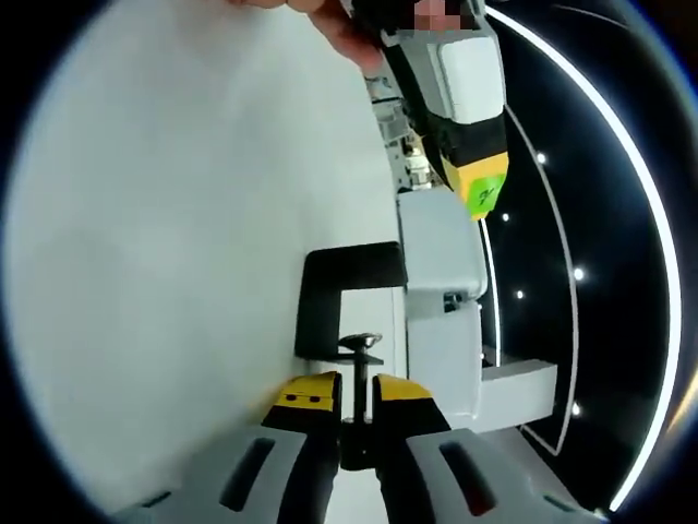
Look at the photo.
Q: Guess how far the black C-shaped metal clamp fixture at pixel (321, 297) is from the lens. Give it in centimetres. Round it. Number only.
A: 12
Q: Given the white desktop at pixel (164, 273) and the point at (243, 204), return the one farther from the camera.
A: point at (243, 204)
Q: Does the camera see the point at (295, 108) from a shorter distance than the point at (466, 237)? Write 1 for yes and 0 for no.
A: 1
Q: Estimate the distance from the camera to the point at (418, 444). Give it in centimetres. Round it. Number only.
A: 5
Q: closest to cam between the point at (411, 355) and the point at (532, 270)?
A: point at (411, 355)
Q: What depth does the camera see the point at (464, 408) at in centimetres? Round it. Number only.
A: 57
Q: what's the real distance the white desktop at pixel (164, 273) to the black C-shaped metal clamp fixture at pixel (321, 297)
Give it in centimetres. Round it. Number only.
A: 8
